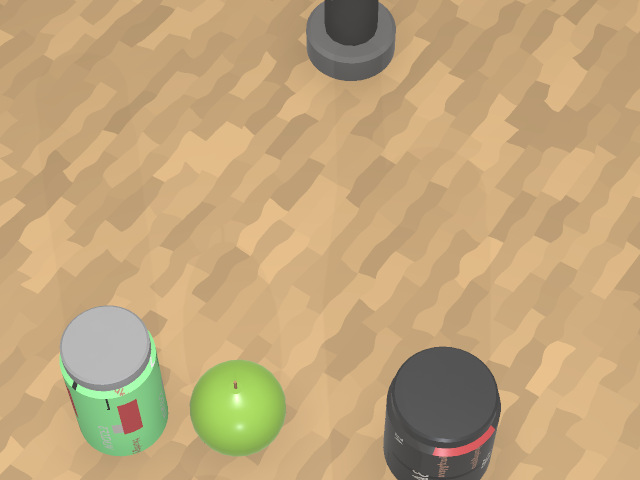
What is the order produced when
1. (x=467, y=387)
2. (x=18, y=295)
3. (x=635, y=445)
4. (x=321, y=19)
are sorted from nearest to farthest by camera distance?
1. (x=467, y=387)
2. (x=635, y=445)
3. (x=18, y=295)
4. (x=321, y=19)

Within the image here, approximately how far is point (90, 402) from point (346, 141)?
0.392 m

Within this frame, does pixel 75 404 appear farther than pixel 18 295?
No

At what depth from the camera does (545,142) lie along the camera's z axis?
4.595 ft

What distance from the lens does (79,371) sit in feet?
3.693

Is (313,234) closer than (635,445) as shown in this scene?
No

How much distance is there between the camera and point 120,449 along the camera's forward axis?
1214mm

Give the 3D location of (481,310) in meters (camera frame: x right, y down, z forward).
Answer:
(0.141, 0.062, 1.304)

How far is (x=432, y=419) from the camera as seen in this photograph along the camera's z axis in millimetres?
1132

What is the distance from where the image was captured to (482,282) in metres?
1.319

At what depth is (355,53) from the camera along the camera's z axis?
1.414 meters

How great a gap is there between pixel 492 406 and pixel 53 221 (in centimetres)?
45.6

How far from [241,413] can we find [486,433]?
193mm

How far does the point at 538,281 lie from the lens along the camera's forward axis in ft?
4.329

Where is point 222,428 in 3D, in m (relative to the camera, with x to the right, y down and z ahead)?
(-0.077, 0.149, 1.179)

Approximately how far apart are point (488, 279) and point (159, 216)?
0.994ft

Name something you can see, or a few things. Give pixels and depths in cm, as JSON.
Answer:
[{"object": "jar", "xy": [114, 380], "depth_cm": 112.2}]

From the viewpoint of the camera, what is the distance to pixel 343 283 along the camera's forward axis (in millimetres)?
1319
